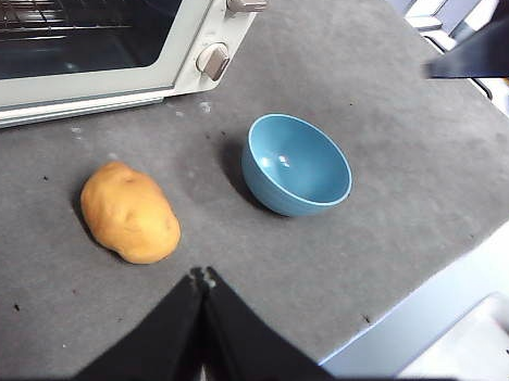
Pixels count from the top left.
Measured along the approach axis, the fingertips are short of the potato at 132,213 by 25.5cm.
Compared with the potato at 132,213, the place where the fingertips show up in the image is lower.
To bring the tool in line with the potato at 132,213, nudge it left.
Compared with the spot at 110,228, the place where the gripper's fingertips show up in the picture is lower.
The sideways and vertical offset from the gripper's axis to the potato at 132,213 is 5.6cm to the left and 8.9cm down.
